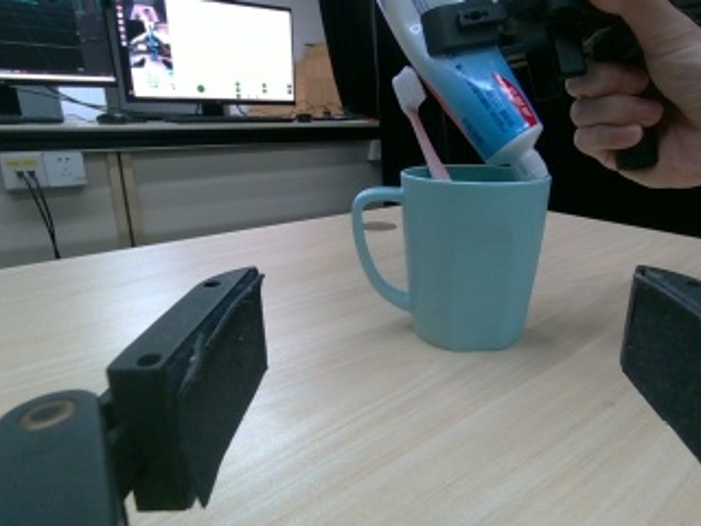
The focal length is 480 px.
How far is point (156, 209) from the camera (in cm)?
141.1
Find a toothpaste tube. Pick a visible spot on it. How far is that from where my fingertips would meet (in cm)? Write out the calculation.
Where the fingertips would meet: pixel (437, 294), depth: about 11.4 cm
Toothpaste tube: pixel (469, 79), depth: about 25.5 cm
Ahead = object depth - fingertip depth = 25.5 - 11.4 = 14.1 cm
Right of the fingertips: about 3.0 cm
Down from the fingertips: about -10.6 cm
Straight-line distance = sqrt(ahead^2 + right^2 + down^2) = sqrt(14.1^2 + 3.0^2 + (-10.6)^2) = 17.9 cm
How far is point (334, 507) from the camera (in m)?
0.171
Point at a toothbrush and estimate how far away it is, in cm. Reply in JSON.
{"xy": [408, 86], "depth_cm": 31.1}
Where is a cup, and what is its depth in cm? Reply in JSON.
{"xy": [476, 213], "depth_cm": 24.7}
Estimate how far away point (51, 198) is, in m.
1.221
